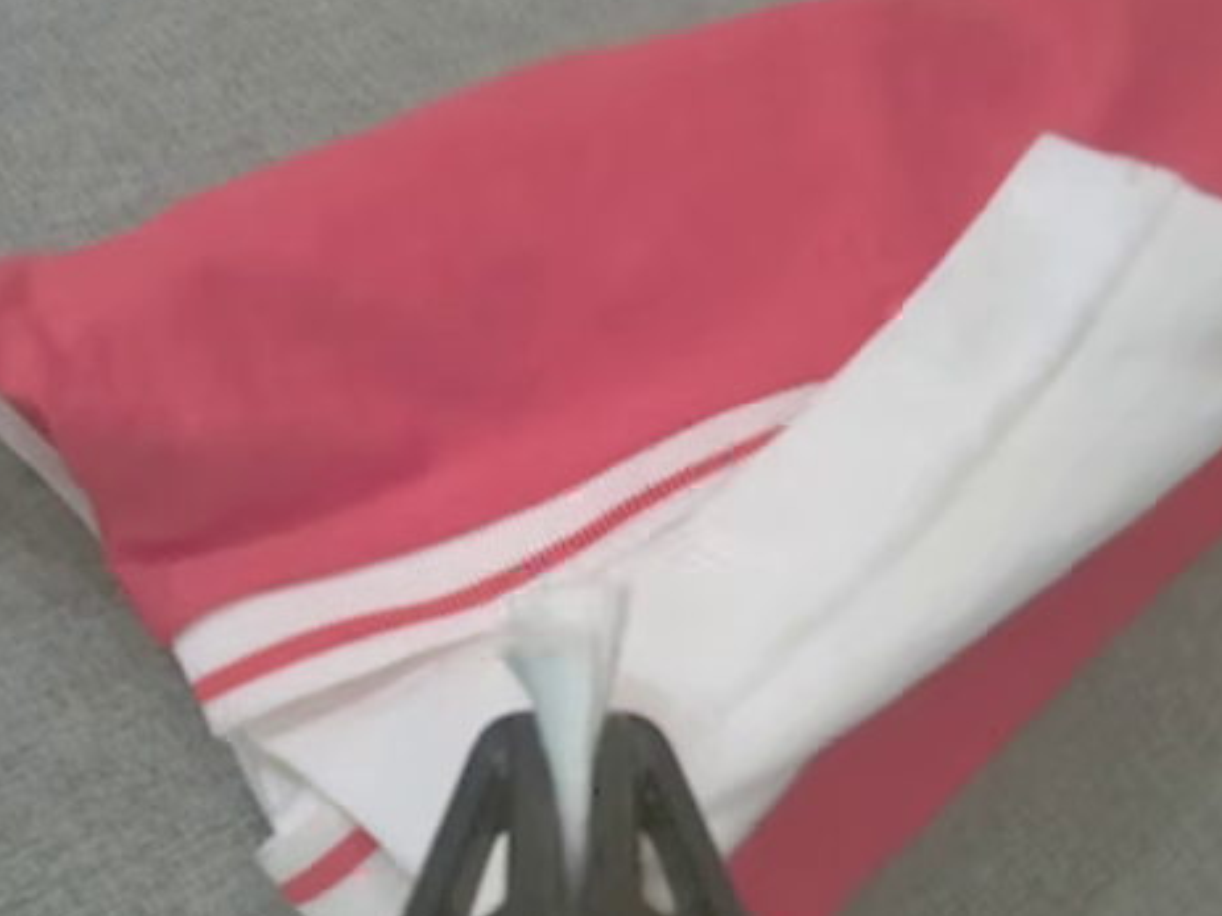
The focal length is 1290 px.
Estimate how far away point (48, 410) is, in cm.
15.3
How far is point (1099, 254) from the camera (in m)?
0.14
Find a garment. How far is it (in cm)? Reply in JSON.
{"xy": [980, 333], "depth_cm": 13.9}
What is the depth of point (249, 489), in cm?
16.4
